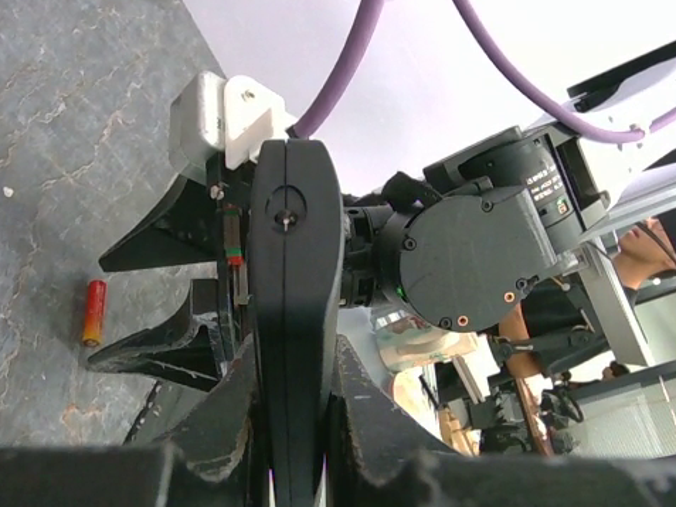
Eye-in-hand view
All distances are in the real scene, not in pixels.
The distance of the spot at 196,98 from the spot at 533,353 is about 133.6 centimetres.
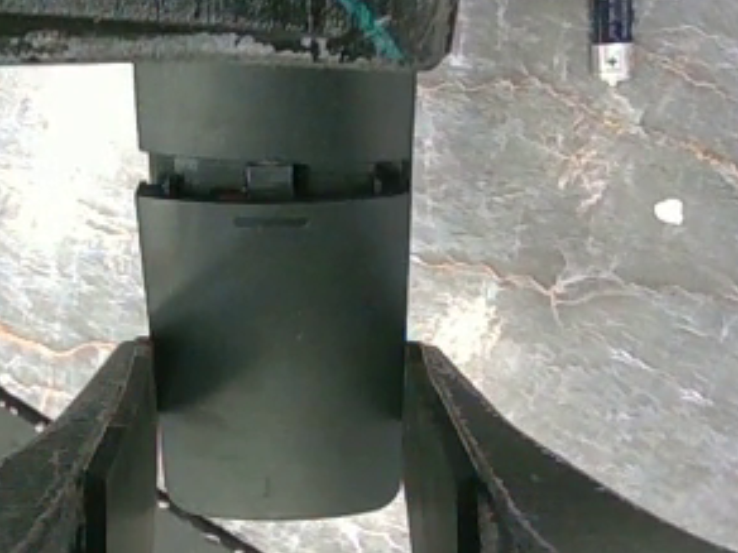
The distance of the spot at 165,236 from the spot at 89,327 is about 15.6 centimetres.
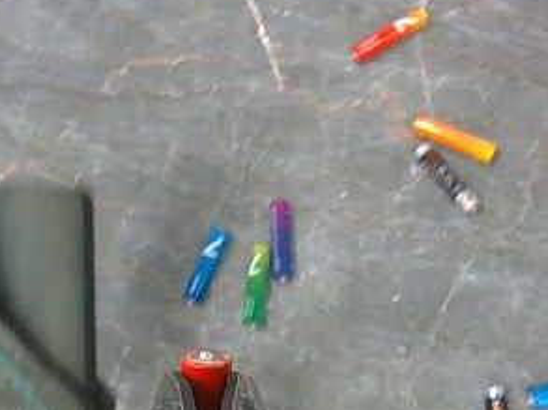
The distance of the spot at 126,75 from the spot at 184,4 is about 5.7 centimetres.
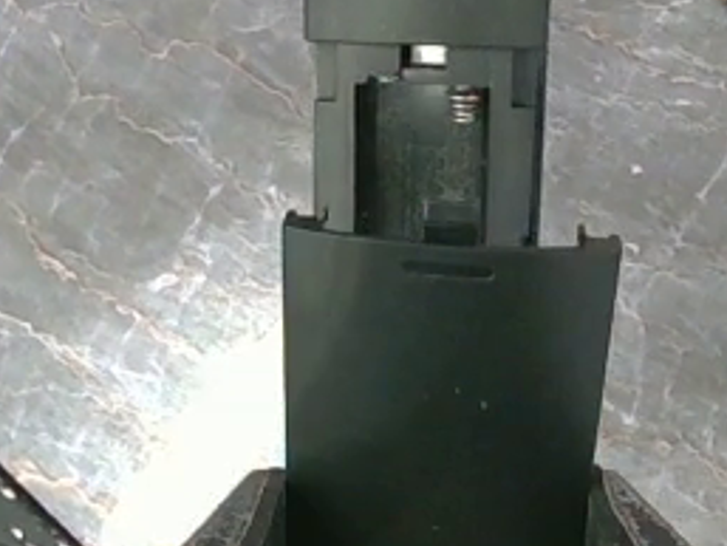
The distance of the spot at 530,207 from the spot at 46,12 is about 28.7 centimetres.
